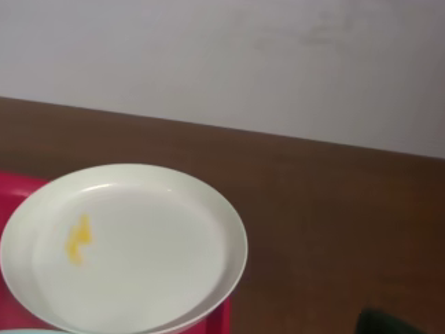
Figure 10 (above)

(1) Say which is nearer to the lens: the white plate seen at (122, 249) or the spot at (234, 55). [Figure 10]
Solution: The white plate seen at (122, 249)
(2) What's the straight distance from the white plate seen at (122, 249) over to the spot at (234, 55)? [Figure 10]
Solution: ~336 millimetres
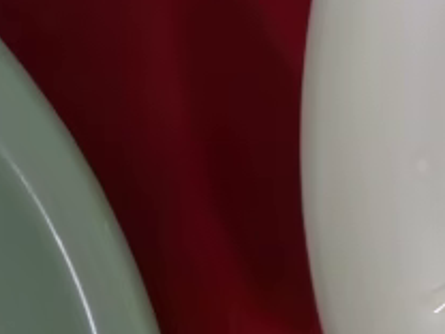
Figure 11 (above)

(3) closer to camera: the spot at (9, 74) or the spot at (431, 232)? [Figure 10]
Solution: The spot at (431, 232)
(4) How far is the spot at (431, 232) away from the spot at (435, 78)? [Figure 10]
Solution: ~228 millimetres
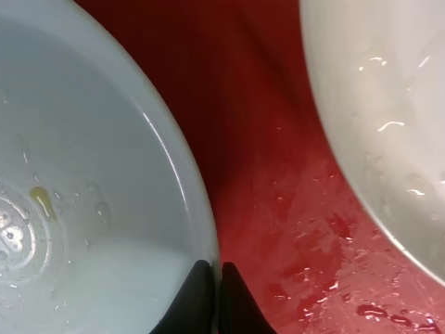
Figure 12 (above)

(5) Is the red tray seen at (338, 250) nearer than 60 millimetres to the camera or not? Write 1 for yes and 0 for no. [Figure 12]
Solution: 0
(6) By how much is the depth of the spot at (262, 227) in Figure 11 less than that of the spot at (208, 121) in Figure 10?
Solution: 532 millimetres
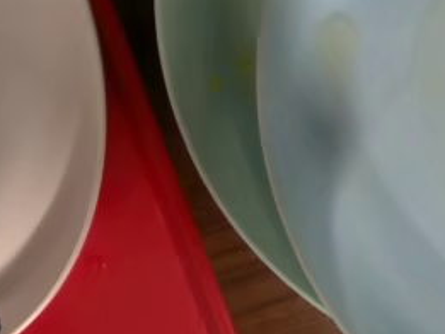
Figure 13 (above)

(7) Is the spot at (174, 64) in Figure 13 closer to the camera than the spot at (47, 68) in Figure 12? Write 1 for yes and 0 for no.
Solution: 0
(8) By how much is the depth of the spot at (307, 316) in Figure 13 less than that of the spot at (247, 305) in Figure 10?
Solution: 178 millimetres
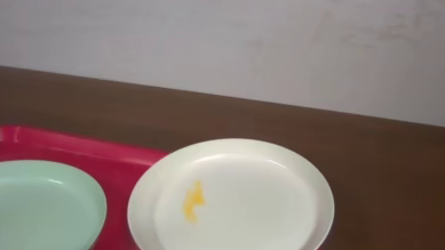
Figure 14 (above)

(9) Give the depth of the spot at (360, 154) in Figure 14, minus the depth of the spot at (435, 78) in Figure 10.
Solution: -126 millimetres
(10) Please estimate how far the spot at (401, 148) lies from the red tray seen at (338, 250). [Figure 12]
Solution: ~39 millimetres
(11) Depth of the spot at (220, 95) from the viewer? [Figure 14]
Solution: ~647 millimetres
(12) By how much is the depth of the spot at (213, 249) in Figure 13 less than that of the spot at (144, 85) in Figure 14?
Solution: 494 millimetres
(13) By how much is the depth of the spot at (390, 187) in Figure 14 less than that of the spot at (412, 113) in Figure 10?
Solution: 213 millimetres
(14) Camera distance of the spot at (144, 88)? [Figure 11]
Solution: ~104 millimetres
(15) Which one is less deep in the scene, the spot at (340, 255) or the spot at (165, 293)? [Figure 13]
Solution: The spot at (340, 255)
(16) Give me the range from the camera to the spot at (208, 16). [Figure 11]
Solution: ~103 millimetres
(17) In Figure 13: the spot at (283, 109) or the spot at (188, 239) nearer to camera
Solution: The spot at (283, 109)
